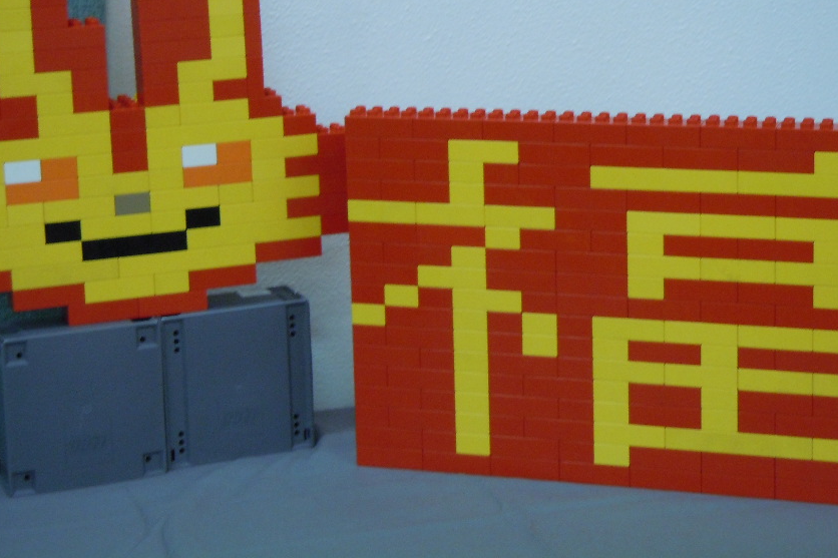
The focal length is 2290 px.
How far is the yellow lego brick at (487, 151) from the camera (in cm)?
201.0
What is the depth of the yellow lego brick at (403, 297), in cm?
206.2
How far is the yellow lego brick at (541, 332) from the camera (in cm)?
202.6
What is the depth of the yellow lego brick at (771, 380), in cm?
196.3
